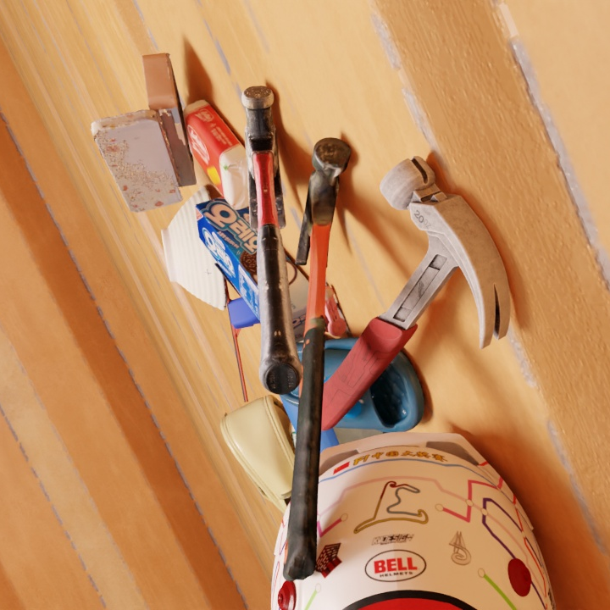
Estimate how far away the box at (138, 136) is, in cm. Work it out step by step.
Edges: (144, 55), (178, 202)
True size across the line of sight ≈ 18.4 cm
Apparent size = √((178 - 144)² + (202 - 55)²) = 151 px
Focal length ≈ 780 px
Depth = focal length · true size / apparent size = 780 · 18.4 / 151 = 95.0 cm
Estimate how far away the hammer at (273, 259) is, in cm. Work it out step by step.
Edges: (261, 86), (280, 394)
True size across the line of sight ≈ 25.7 cm
Apparent size = √((280 - 261)² + (394 - 86)²) = 309 px
Depth = focal length · true size / apparent size = 780 · 25.7 / 309 = 64.9 cm
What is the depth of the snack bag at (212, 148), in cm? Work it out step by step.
Edges: (184, 110), (249, 200)
True size across the line of sight ≈ 12.8 cm
Apparent size = √((249 - 184)² + (200 - 110)²) = 111 px
Depth = focal length · true size / apparent size = 780 · 12.8 / 111 = 89.9 cm
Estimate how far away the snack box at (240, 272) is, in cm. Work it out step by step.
Edges: (197, 204), (300, 336)
True size across the line of sight ≈ 19.8 cm
Apparent size = √((300 - 197)² + (336 - 204)²) = 167 px
Depth = focal length · true size / apparent size = 780 · 19.8 / 167 = 92.5 cm
